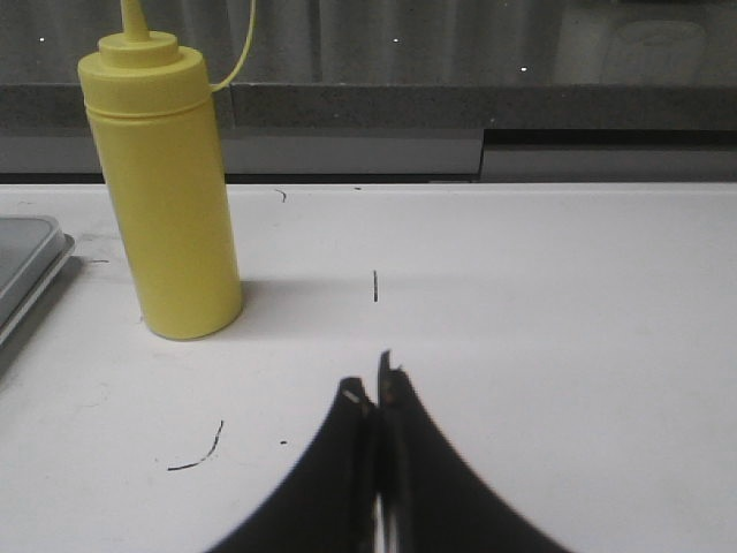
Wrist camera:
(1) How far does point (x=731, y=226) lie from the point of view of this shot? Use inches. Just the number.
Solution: 18.8
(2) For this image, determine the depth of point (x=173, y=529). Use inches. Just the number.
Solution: 10.0
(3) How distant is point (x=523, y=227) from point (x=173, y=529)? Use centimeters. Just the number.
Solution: 34.5
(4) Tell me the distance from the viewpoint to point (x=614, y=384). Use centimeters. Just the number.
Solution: 32.7
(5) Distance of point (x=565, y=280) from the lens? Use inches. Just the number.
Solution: 16.2
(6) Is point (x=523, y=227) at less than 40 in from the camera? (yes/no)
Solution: yes
